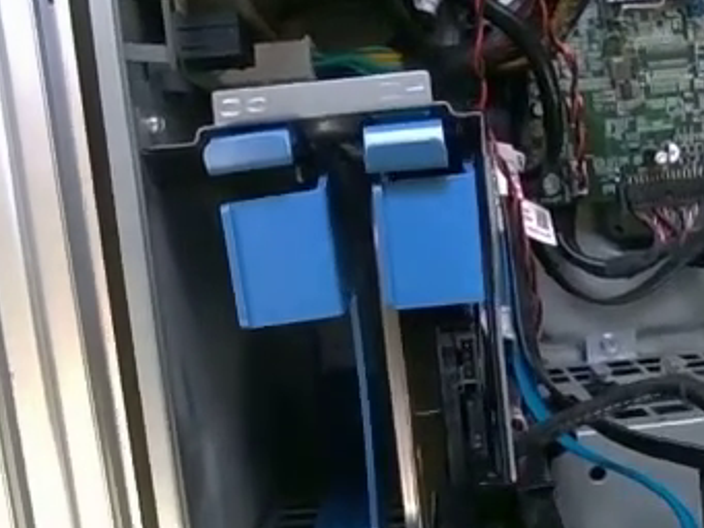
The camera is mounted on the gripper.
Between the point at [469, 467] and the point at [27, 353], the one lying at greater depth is the point at [27, 353].
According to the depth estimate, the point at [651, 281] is 301 mm from the camera.
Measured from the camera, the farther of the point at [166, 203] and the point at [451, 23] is the point at [451, 23].
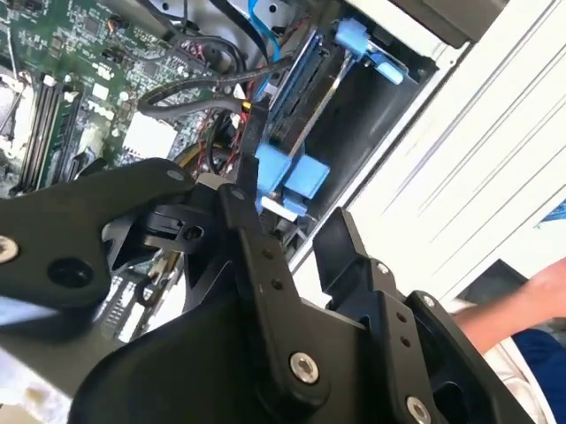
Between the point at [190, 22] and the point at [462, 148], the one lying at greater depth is the point at [462, 148].
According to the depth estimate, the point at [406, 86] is 216 mm from the camera.
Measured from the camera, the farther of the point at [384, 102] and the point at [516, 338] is the point at [516, 338].
